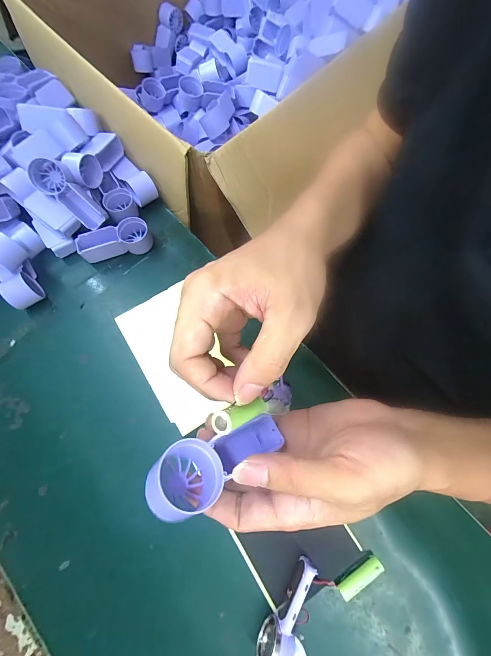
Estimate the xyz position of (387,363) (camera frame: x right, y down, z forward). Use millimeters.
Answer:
(164, 41, 330)

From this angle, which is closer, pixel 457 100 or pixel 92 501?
pixel 457 100

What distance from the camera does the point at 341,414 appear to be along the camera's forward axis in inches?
8.45

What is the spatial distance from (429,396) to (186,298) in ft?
0.938

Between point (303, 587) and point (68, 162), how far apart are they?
0.548 metres

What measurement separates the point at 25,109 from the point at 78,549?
0.534 metres

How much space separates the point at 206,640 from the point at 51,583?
0.167m

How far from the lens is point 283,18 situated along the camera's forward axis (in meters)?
0.514

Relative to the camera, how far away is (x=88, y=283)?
0.394 m

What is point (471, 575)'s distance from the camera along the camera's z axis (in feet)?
0.984

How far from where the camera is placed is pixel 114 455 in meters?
0.327

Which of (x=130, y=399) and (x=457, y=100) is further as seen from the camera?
(x=130, y=399)

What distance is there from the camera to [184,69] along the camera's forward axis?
53.8 centimetres

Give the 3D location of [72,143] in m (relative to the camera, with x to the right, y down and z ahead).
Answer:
(-0.226, -0.241, 0.374)

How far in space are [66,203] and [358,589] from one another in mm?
545

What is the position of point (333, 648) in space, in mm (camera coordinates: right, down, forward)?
(88, 319, 285)

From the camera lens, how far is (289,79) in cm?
41.2

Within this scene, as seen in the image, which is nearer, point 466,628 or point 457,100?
point 457,100

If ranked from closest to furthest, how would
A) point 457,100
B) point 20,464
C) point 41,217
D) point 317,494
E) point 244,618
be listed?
point 317,494, point 457,100, point 244,618, point 20,464, point 41,217

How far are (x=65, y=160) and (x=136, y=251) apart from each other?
0.138 metres

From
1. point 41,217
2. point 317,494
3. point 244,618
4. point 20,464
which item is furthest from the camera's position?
point 41,217

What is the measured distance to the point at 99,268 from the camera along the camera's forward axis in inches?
15.64

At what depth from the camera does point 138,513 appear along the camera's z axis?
312 mm
